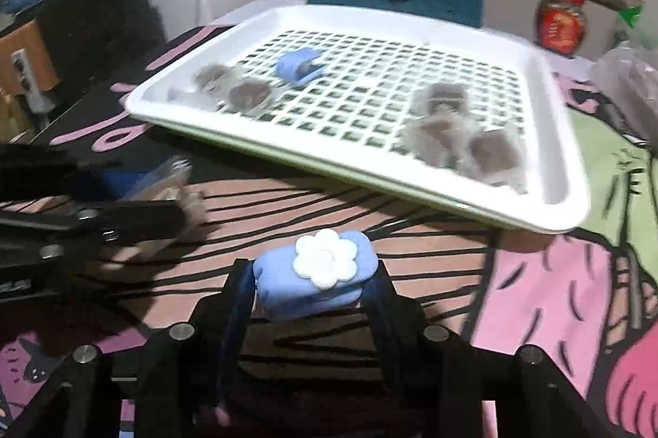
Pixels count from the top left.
Input: Splitting the photo down the middle, which half would be safe to throw away if the red-lidded jar is needed, left or right?
A) left B) right
Output: A)
Input: Is it true that the red-lidded jar is anywhere but the right half of the image?
A) yes B) no
Output: B)
Input: If the gripper always grabs whichever remaining object is closest to the camera, would it grab the white flower located at [326, 258] earlier than the red-lidded jar?
A) yes B) no
Output: A)
